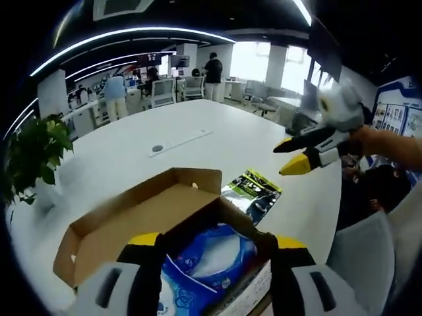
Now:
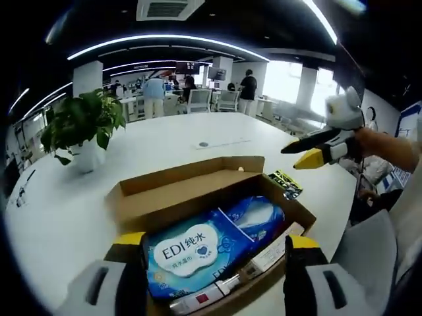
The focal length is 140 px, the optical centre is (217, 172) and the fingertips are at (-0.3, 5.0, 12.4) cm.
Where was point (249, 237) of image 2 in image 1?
[210, 288]
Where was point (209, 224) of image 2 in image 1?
[160, 275]
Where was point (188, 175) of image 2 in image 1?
[137, 200]
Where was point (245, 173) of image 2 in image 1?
[199, 194]
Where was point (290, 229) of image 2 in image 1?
[263, 273]
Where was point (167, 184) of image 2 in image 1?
[118, 215]
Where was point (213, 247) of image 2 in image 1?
[170, 302]
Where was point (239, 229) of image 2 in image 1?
[196, 281]
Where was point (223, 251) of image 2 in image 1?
[181, 305]
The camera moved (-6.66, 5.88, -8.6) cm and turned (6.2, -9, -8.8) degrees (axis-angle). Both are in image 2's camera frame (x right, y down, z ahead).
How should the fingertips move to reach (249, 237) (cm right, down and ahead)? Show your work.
Same point in image 1: (210, 288)
Lens distortion: too large to triangulate
Depth by eye ≈ 20.9 cm
Right of the camera ≈ 5.3 cm
Down from the camera ≈ 10.8 cm
From the fingertips = (right, down, depth) - fingertips = (5.3, 10.8, 20.9) - (-0.3, 5.0, 12.4) = (5.6, 5.8, 8.5) cm
Between the fingers? no
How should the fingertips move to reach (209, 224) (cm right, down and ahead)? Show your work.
Same point in image 1: (160, 275)
Lens distortion: too large to triangulate
Depth by eye ≈ 22.7 cm
Right of the camera ≈ -1.4 cm
Down from the camera ≈ 9.0 cm
From the fingertips = (right, down, depth) - fingertips = (-1.4, 9.0, 22.7) - (-0.3, 5.0, 12.4) = (-1.1, 4.0, 10.3) cm
Between the fingers? no
